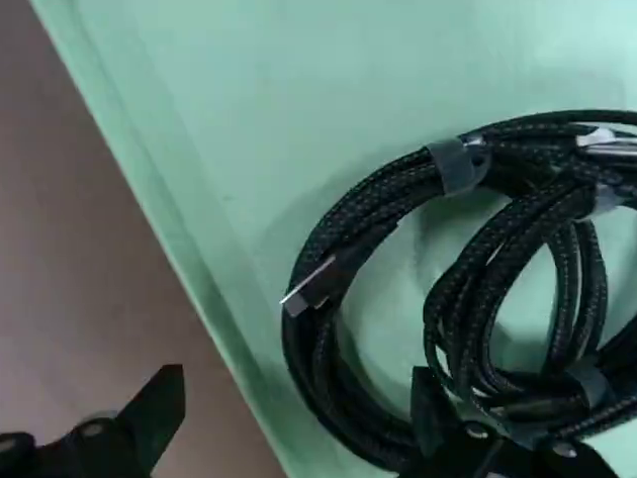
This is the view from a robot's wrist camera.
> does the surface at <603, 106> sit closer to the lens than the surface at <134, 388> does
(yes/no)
Yes
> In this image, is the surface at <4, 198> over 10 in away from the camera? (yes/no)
No
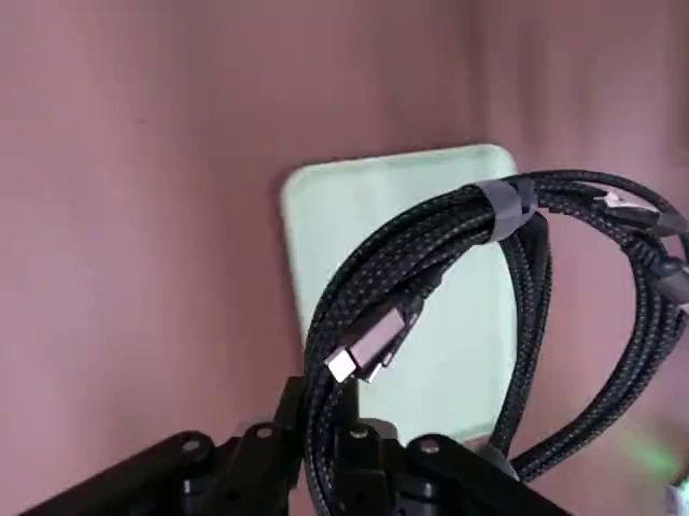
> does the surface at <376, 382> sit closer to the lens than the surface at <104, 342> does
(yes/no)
No
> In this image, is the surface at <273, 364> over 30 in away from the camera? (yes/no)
No
